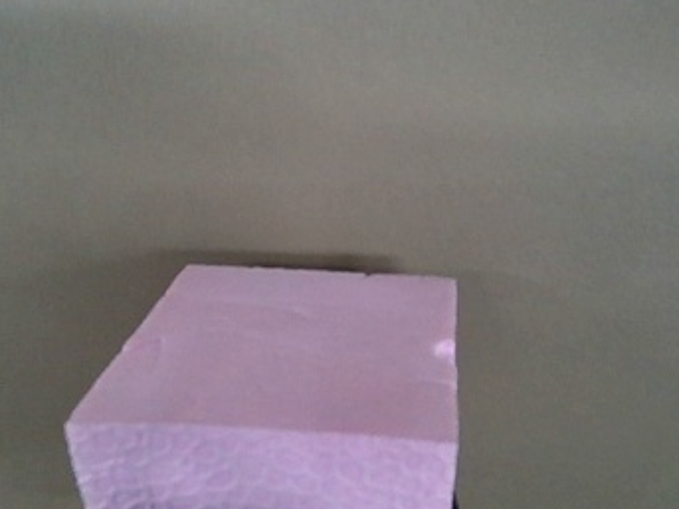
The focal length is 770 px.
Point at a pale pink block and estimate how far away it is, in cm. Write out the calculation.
Pixel: (264, 438)
Edge pixels: (80, 484), (450, 503)
Span in pixels = √((450 - 80)² + (503 - 484)²) = 370 px
True span ≈ 5.7 cm
Distance = focal length × true span / span in pixels = 770 × 5.7 / 370 = 11.9 cm
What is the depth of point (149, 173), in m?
0.179
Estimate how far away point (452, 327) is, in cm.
14.5
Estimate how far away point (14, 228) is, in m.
0.183
